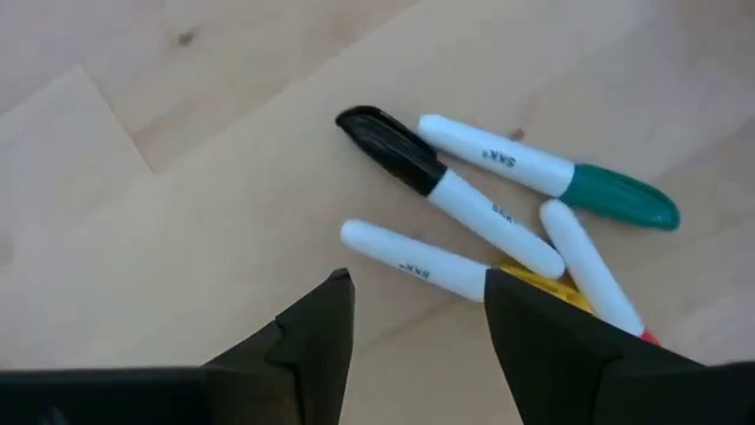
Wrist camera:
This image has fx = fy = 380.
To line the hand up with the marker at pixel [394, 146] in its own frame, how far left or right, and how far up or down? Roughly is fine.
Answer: Left by 1 centimeter, up by 3 centimeters
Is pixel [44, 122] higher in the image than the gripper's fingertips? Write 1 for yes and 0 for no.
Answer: 1
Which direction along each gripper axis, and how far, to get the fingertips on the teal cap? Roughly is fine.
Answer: Right by 7 centimeters, up by 2 centimeters, forward by 3 centimeters
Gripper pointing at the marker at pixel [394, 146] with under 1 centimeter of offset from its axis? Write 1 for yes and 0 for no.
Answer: 0
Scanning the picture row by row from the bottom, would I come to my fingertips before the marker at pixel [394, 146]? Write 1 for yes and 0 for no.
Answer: 1
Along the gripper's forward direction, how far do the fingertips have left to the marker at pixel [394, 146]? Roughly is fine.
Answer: 3 centimeters
